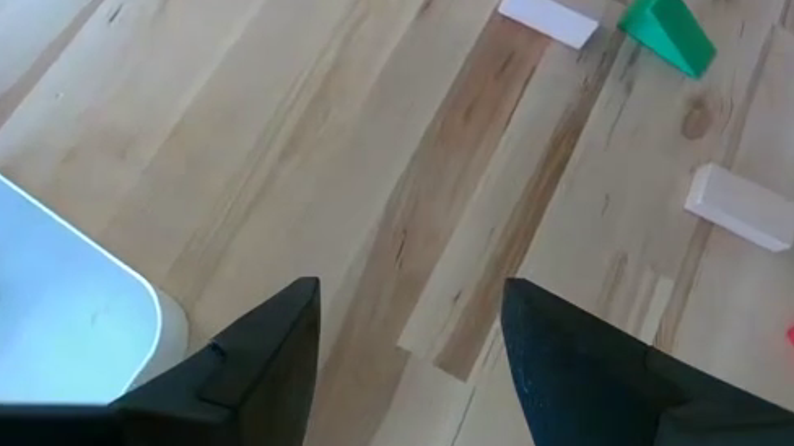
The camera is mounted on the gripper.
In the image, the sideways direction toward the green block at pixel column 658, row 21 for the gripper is right.
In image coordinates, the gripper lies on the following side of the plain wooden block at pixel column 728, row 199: left.
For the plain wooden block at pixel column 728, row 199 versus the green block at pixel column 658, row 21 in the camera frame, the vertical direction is down.
